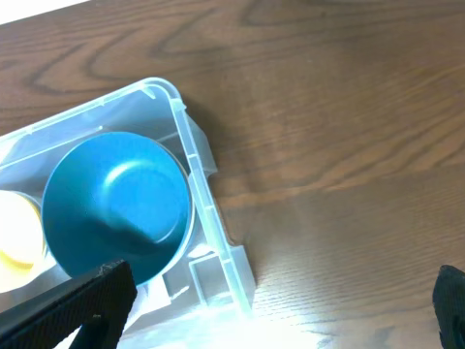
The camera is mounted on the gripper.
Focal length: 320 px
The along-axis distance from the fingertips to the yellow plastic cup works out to 239 mm.
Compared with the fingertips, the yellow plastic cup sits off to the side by 337 mm to the left.
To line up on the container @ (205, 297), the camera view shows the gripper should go down.
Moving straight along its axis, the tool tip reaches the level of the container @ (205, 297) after 234 mm.
